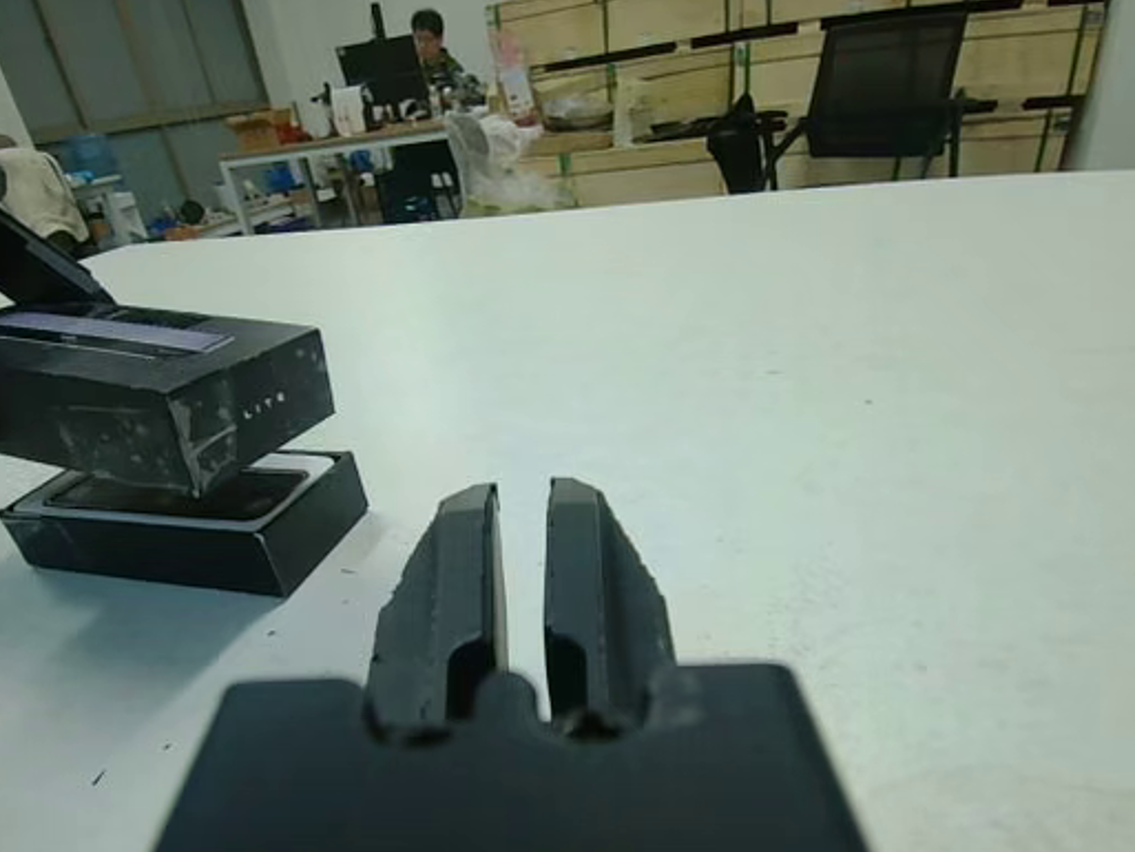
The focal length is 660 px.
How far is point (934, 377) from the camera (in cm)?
24.7
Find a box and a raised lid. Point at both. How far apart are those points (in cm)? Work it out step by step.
Box: pixel (240, 549), depth ≈ 18.3 cm
Raised lid: pixel (151, 395), depth ≈ 15.6 cm
Offset in the image plane ≈ 3.9 cm
Depth offset = 18.3 − 15.6 = 2.7 cm
Total distance = √(offset in the image plane² + depth offset²) = √(3.9² + 2.7²) = 4.7 cm
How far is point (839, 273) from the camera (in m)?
0.369
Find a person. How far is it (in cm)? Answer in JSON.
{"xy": [434, 47], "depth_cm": 347.3}
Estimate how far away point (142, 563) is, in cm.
20.0
